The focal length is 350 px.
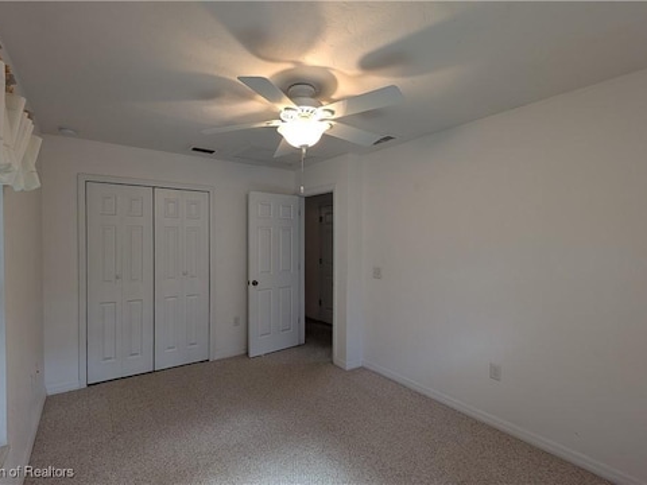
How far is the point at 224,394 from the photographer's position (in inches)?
118

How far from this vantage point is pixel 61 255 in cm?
295

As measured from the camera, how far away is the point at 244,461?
6.94 ft

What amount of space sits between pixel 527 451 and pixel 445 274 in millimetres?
1299

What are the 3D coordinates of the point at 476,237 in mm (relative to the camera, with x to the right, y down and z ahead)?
(1170, -37, 2749)

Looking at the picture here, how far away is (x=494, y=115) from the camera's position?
2597 millimetres

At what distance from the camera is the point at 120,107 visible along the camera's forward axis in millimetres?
2294

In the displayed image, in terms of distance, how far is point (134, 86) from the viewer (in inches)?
78.9

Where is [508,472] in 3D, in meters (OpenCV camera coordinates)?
(1.08, 1.35, 2.11)

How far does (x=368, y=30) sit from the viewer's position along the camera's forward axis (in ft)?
4.95

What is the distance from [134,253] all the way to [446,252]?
114 inches

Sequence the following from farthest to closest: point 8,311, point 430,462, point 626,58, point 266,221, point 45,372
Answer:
point 266,221 > point 45,372 > point 430,462 > point 626,58 > point 8,311

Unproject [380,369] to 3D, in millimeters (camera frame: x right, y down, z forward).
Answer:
(567, 1282, 3536)

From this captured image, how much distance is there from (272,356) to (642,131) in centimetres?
358

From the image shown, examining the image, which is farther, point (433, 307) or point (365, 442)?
point (433, 307)

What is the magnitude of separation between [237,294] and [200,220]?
3.13 feet

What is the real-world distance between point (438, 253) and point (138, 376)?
3046 mm

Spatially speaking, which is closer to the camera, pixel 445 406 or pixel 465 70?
pixel 465 70

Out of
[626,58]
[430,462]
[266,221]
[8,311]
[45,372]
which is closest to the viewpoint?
[8,311]

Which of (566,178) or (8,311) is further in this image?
(566,178)

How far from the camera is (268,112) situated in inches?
94.9

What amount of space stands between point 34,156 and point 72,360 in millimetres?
2206

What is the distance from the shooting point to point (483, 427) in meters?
2.60
